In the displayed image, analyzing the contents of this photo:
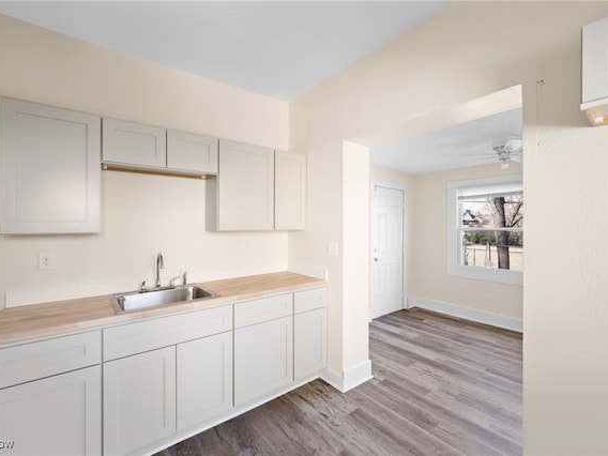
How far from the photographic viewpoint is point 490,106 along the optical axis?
1.64 metres

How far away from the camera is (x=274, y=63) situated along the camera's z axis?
2.24m

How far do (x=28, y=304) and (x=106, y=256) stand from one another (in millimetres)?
498

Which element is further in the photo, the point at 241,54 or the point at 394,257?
the point at 394,257

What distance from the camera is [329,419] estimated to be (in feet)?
6.67

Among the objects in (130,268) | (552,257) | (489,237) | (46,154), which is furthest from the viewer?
(489,237)

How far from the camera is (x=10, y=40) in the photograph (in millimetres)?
1676

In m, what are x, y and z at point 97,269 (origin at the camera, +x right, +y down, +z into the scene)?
(-1.49, 0.30, 1.93)

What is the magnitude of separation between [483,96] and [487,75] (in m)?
0.11

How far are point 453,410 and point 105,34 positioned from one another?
12.4ft

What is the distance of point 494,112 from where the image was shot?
1.73 meters

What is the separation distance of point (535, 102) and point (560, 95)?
0.09 metres

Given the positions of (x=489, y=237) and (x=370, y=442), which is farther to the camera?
(x=489, y=237)

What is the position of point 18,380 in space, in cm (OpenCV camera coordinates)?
(-138, 74, 128)

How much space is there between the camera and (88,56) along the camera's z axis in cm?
191

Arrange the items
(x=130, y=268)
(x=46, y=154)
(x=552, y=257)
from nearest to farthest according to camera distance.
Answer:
1. (x=552, y=257)
2. (x=46, y=154)
3. (x=130, y=268)

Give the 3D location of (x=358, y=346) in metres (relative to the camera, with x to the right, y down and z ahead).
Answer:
(0.50, 1.10, 2.54)

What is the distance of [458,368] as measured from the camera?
112 inches

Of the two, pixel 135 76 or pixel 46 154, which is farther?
pixel 135 76

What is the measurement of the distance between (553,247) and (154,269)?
252 centimetres

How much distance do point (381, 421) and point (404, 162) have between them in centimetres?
332

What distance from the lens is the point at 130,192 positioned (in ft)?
6.75

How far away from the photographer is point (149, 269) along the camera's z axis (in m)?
2.14
